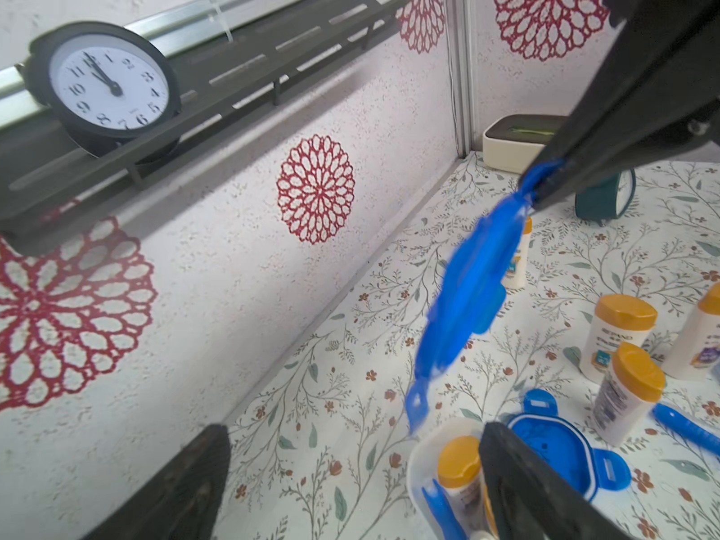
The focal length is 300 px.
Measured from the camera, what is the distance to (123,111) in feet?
0.742

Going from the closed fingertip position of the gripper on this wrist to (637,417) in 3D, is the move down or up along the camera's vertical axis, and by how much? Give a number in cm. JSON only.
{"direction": "down", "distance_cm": 7.0}

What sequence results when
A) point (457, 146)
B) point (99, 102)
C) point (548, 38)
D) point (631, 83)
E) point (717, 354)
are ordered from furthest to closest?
point (457, 146)
point (548, 38)
point (717, 354)
point (99, 102)
point (631, 83)

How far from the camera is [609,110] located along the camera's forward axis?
10.9 centimetres

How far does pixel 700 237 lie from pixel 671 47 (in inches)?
20.57

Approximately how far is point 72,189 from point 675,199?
0.770 metres

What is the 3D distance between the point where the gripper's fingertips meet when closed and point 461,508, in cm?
20.1

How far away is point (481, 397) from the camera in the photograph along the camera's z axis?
0.373 metres

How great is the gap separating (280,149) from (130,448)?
401 millimetres

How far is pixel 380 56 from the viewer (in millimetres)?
537

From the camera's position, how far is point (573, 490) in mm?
64

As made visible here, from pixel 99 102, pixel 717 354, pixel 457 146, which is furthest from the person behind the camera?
pixel 457 146

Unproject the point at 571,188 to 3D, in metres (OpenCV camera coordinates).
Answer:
(0.086, -0.031, 0.121)

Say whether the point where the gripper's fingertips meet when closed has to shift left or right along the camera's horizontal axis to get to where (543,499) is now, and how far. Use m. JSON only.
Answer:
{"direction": "right", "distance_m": 0.038}

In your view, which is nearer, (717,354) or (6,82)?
(6,82)

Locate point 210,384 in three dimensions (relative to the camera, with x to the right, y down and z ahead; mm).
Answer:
(-208, 149, 425)

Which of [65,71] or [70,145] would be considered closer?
[65,71]

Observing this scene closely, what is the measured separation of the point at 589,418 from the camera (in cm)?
32.6

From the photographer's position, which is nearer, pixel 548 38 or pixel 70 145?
pixel 70 145

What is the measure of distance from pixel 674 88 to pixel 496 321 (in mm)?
374

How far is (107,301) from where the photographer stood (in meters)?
0.321

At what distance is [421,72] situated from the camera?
61.9 centimetres

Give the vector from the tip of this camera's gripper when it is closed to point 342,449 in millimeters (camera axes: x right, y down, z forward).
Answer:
(-23, 164, 291)

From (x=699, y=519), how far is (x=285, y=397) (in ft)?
1.496

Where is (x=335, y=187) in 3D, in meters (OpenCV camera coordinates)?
(-0.043, -0.133, 0.522)

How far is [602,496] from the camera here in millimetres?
280

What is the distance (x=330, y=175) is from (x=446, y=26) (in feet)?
1.447
